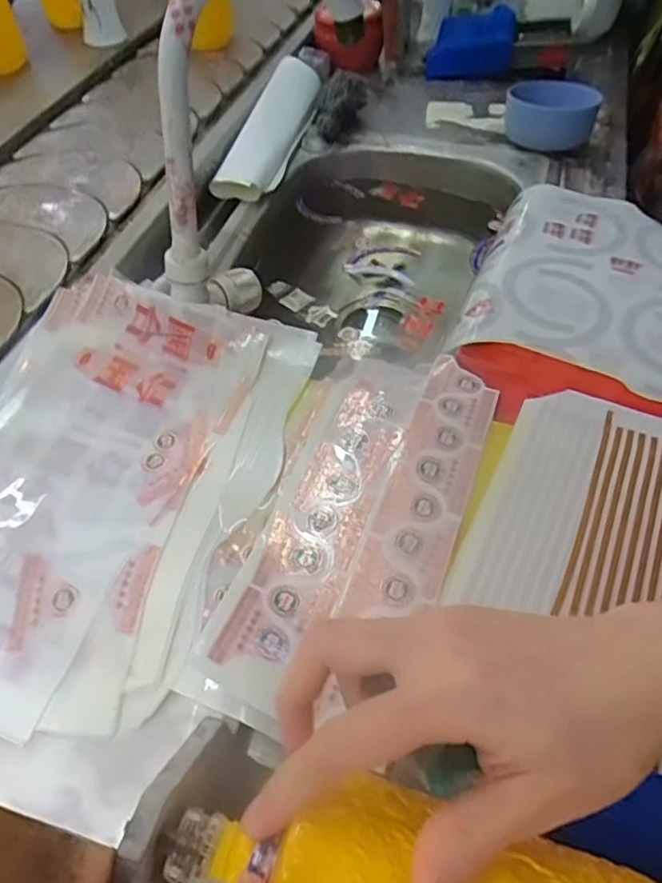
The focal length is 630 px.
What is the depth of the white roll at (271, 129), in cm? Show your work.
Edges: (300, 58), (219, 199)
Physical size: about 19.8 cm
Apparent size = sqrt((300 - 219)^2 + (199 - 58)^2) = 163 px
Distance from the camera = focal length * physical size / apparent size = 630 * 19.8 / 163 = 76.5 cm
